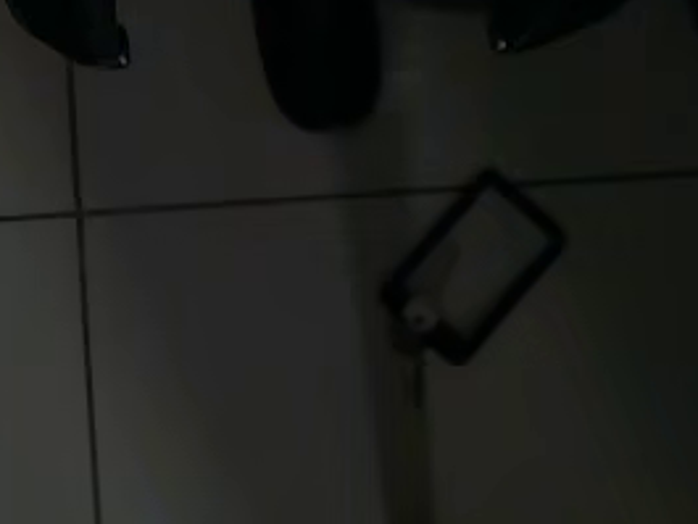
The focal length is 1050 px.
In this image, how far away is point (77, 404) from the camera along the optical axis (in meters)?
0.62

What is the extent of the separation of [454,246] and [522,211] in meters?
0.05

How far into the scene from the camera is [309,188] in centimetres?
62.6

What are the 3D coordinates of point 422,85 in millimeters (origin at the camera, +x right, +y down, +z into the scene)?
(44, -107, 632)

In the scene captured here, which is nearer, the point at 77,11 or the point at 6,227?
the point at 77,11

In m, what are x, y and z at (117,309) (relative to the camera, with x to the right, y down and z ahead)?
(-0.138, 0.028, 0.616)

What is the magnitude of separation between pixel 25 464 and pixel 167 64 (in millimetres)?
253

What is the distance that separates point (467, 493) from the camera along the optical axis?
646mm

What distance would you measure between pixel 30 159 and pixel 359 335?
22.3 centimetres

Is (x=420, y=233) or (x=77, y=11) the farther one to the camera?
(x=420, y=233)

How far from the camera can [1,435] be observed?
0.61 metres

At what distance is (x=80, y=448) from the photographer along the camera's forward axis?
618 mm

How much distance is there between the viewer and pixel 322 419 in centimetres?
63.4

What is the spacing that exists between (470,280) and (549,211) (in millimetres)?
63

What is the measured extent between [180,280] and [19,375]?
11.1cm

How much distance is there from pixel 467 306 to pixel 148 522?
229 millimetres

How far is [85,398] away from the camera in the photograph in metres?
0.62

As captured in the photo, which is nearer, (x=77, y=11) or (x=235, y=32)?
(x=77, y=11)

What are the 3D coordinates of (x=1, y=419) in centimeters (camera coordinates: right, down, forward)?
(-20.7, 9.4, 61.0)

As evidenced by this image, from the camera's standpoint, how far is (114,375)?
0.62 metres

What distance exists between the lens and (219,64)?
0.61 m
